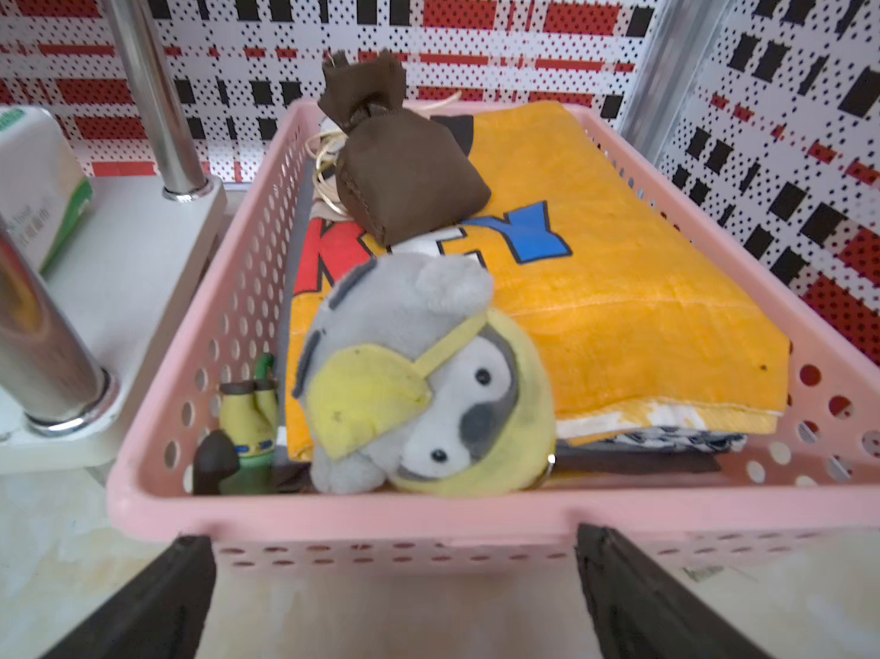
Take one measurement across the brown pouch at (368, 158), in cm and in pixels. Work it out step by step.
Physical size: about 6.1 cm
Edge pixels: (334, 182), (428, 119)
Size in the image = sqrt((428 - 334)^2 + (182 - 119)^2) = 113 px
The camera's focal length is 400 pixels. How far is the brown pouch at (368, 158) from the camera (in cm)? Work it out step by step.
Distance from the camera = focal length * physical size / size in the image = 400 * 6.1 / 113 = 21.6 cm
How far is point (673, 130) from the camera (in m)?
0.41
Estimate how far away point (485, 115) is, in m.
0.34
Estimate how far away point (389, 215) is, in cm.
20.0
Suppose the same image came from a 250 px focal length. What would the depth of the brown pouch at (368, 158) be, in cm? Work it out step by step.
Distance from the camera = focal length * physical size / size in the image = 250 * 6.1 / 113 = 13.5 cm
